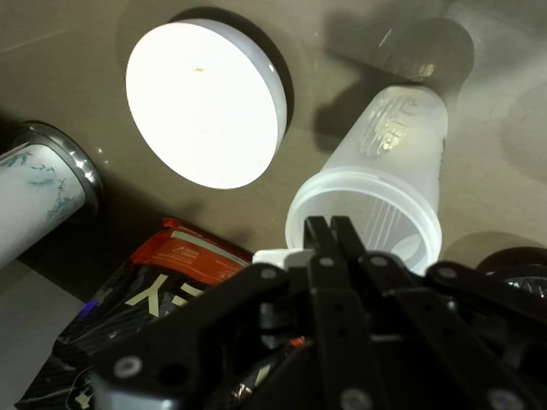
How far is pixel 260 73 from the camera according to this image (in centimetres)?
34.5

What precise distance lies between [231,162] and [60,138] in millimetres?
330

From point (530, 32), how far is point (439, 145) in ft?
0.347

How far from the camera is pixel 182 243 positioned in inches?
22.11

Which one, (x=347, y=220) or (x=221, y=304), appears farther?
(x=347, y=220)

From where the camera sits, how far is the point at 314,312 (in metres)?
0.097

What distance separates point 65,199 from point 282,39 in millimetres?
402

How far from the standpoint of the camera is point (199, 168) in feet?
1.417

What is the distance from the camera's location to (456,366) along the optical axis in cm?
7.8

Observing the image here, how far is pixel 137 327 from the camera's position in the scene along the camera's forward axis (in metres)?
0.469

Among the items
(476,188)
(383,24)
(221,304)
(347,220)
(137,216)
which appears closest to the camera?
(221,304)

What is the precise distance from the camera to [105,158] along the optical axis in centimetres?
59.4

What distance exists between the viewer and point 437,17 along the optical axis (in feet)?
1.083

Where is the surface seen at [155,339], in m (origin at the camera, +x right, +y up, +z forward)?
(-0.026, -0.030, 0.092)

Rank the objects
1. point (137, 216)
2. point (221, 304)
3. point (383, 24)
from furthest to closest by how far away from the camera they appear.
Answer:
point (137, 216) → point (383, 24) → point (221, 304)

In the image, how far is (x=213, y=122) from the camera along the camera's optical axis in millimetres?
397

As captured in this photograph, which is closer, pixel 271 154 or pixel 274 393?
pixel 274 393

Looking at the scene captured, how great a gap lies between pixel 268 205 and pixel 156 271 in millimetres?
163

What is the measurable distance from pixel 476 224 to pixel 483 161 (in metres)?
0.070

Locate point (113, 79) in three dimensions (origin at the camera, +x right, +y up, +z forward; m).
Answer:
(-0.195, 0.153, 0.500)

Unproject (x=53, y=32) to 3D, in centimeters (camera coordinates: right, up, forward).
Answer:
(-26.7, 20.9, 49.7)

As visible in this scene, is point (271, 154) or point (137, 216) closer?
point (271, 154)

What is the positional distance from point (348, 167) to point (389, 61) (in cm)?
16.8
